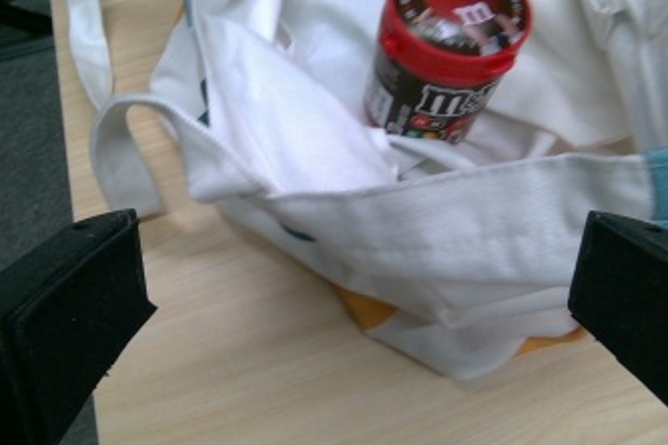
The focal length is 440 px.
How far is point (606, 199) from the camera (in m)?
0.123
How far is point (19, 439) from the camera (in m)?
0.061
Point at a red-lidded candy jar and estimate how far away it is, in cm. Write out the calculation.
Location: (444, 53)
Endpoints: (378, 47), (511, 68)
Apparent size = √((511 - 378)² + (68 - 47)²) = 135 px
Real size ≈ 5.8 cm
Depth = focal length × real size / apparent size = 440 × 5.8 / 135 = 18.9 cm
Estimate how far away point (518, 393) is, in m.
0.201
